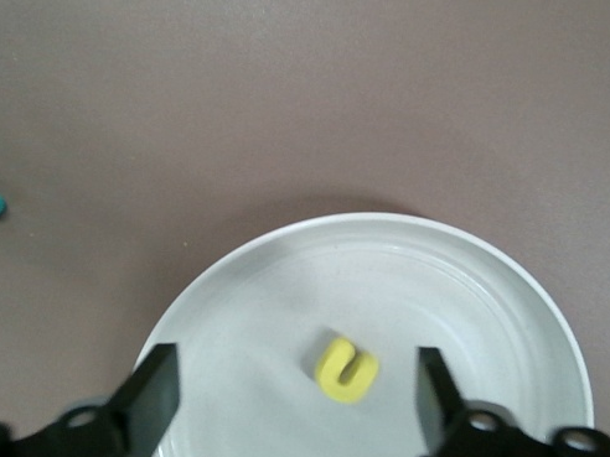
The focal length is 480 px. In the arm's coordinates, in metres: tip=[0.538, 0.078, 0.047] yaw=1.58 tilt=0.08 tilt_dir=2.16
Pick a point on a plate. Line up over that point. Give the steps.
Plate: pixel (527, 300)
Where the gripper would land: (300, 317)
Gap right in the picture ≈ 0.097 m
Gap up in the picture ≈ 0.009 m
Picture right, in the arm's axes = (cos(yaw), sin(yaw)) = (cos(1.58), sin(1.58)) = (-0.009, 1.000)
Picture up, in the arm's axes = (-sin(yaw), cos(yaw)) = (-1.000, -0.009)
Move = gap right · picture right + gap up · picture up = 0.097 · (-0.009, 1.000) + 0.009 · (-1.000, -0.009) = (-0.010, 0.097) m
Target = tip + move = (0.538, 0.078) + (-0.010, 0.097) = (0.528, 0.175) m
Length of the move = √((-0.010)² + 0.097²) = 0.098 m
Lined up before moving (within 0.02 m)? 0.098 ≥ 0.02, so no
